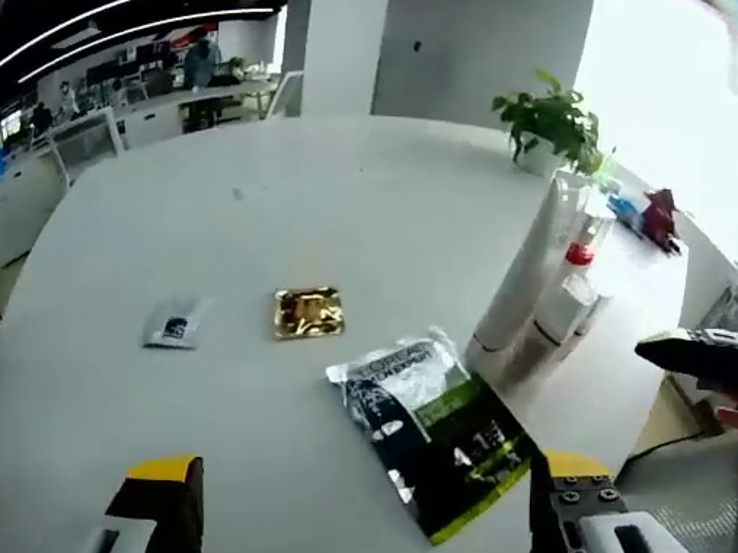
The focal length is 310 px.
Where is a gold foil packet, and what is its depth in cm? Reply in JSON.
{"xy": [307, 313], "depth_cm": 28.6}
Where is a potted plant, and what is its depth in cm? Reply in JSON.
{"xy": [553, 134], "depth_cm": 66.1}
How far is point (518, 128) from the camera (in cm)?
72.3
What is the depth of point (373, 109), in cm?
305.8
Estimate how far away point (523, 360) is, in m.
0.216
